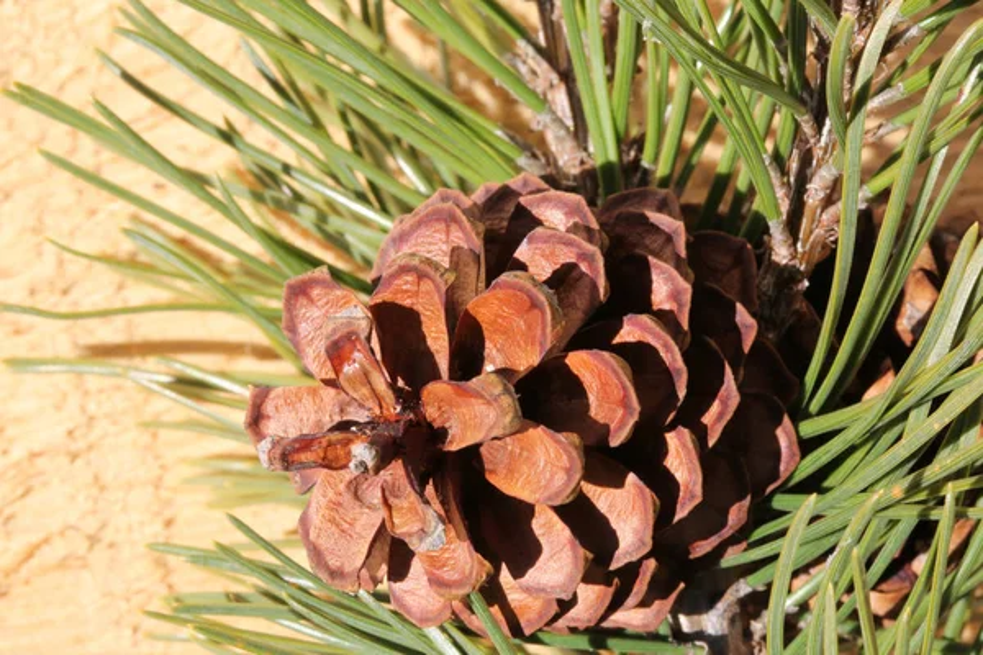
The real width of the pine cone @ x=531, y=411 is roughly five centimetres.
The camera depth at the pine cone @ x=531, y=411 is nineteen centimetres.
